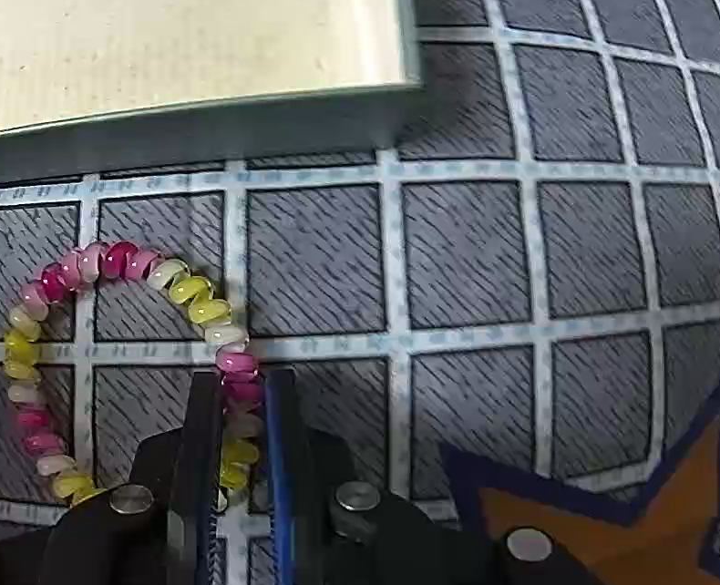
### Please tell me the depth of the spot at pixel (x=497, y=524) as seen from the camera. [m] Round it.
The depth is 0.13 m.

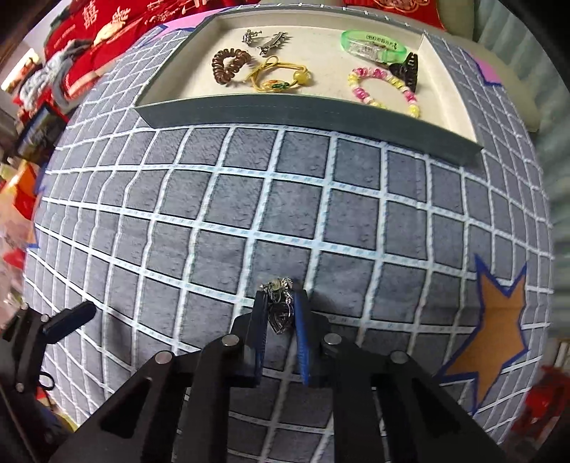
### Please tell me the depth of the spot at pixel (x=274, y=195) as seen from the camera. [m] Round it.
The depth is 0.13 m.

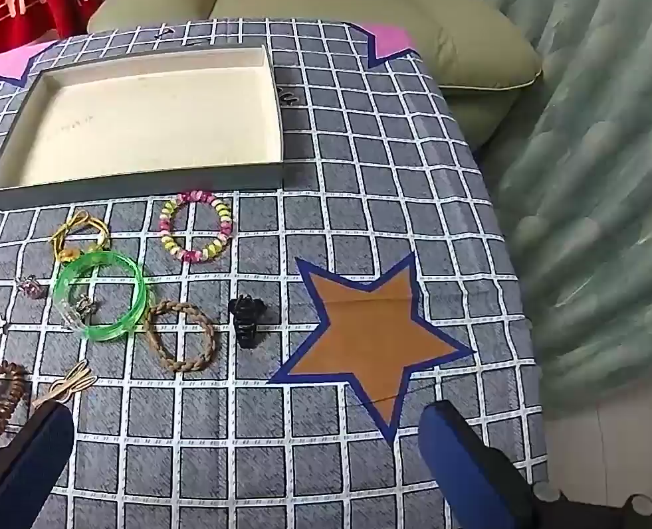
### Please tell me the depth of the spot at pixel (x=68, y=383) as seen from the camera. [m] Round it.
The depth is 0.25 m.

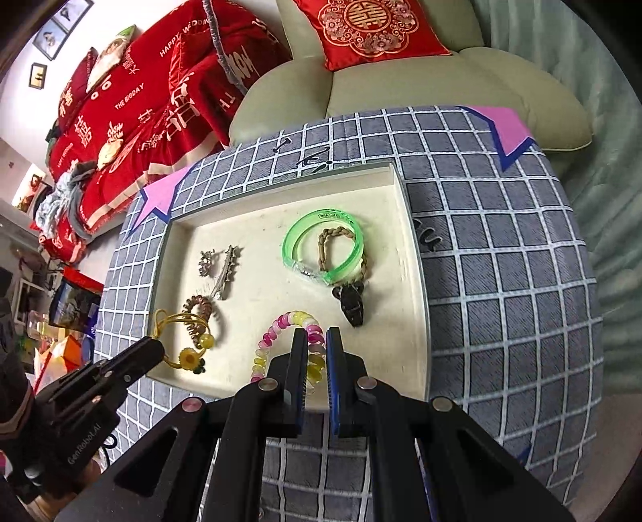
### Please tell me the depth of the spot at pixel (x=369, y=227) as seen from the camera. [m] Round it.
The depth is 0.23 m.

